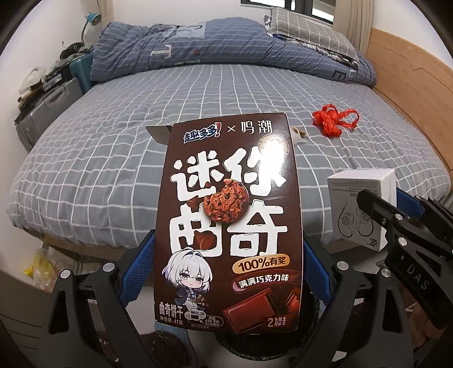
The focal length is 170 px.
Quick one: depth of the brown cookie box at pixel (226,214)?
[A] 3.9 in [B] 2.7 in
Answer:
[A] 3.9 in
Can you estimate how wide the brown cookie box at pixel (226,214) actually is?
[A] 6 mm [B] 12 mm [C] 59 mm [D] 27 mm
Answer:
[D] 27 mm
